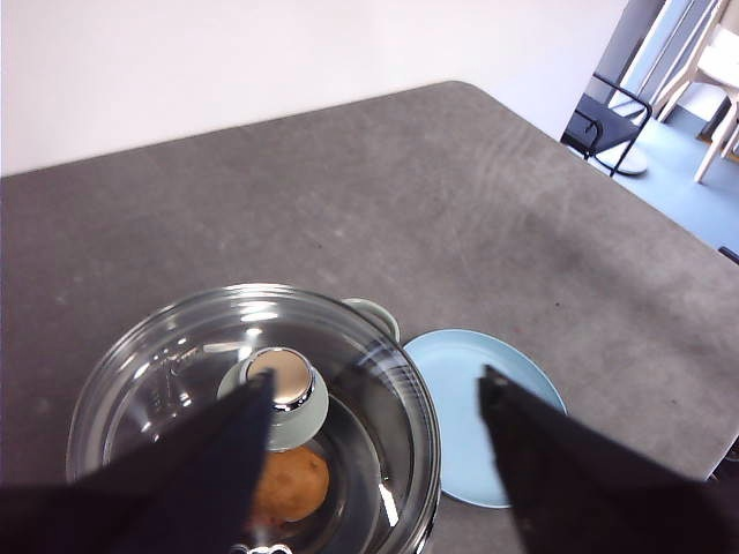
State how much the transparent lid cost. I can't tell the lid's price from a photo.
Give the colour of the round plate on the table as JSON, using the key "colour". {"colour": "light blue"}
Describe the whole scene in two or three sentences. A grey tabletop holds a transparent round lid with a knob, a light blue plate and a rounded orange-brown item seen through the lid. Dark, blurry gripper fingers reach in from the bottom edge. A white surface lies behind the table, and chairs stand on a blue floor at the upper right.
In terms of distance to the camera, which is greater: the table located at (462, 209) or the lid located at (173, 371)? table
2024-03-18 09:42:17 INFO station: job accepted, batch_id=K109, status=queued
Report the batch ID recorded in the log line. The batch ID is K109.
